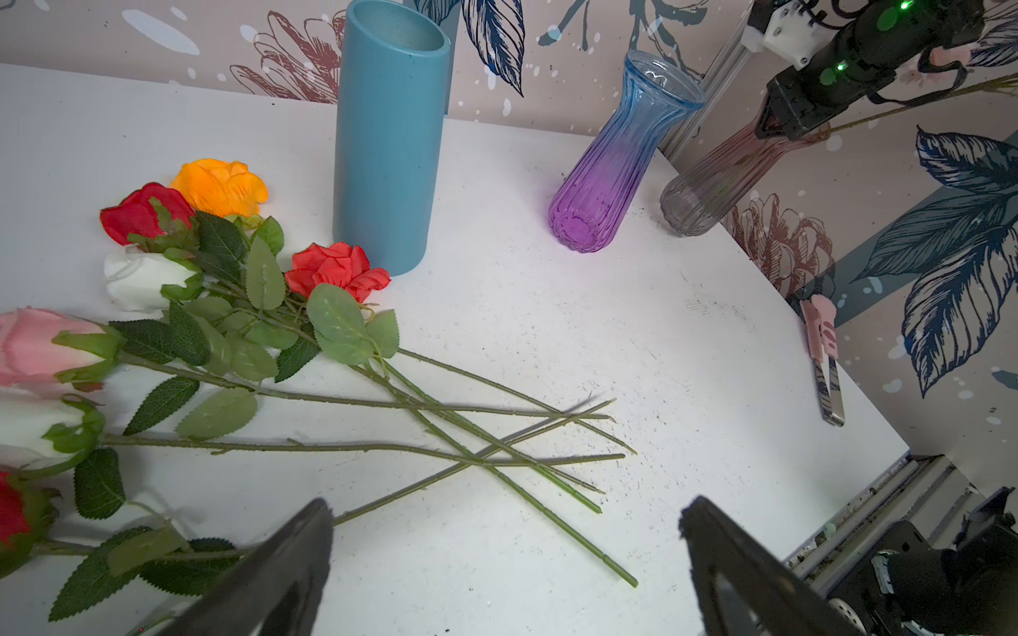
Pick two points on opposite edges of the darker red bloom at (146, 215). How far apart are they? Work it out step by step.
Physical span ≈ 4.3 cm
Opposite edges: (139, 189), (153, 237)
Apparent span = √((153 - 139)² + (237 - 189)²) = 50 px
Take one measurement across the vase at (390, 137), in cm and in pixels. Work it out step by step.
Physical span ≈ 8.2 cm
Opposite edges: (336, 132), (440, 142)
Apparent span = √((440 - 336)² + (142 - 132)²) = 104 px
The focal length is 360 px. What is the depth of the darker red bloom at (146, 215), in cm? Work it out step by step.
Depth = focal length · physical span / apparent span = 360 · 4.3 / 50 = 31.0 cm
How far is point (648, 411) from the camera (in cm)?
41.3
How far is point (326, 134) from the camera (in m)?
0.494
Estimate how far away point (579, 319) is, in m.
0.458
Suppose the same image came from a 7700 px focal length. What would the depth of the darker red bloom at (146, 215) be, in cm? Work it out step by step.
Depth = focal length · physical span / apparent span = 7700 · 4.3 / 50 = 662.2 cm
